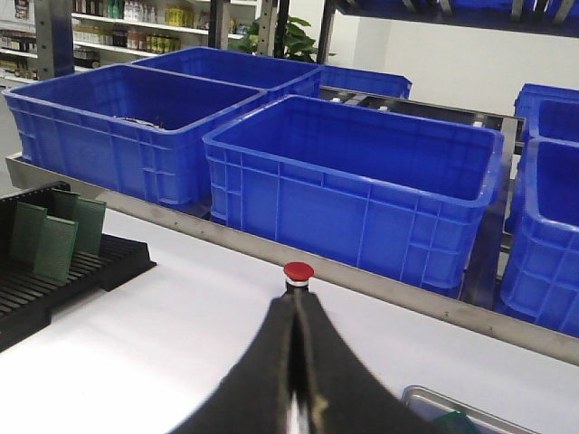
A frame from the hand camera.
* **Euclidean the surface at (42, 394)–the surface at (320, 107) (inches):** 25.5
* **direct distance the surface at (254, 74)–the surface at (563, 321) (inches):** 38.2
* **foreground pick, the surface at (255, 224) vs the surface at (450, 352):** surface at (450, 352)
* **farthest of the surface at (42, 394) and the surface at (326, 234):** surface at (326, 234)
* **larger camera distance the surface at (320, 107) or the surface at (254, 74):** surface at (254, 74)
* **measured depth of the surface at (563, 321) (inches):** 21.3
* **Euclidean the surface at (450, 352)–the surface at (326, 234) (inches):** 8.9
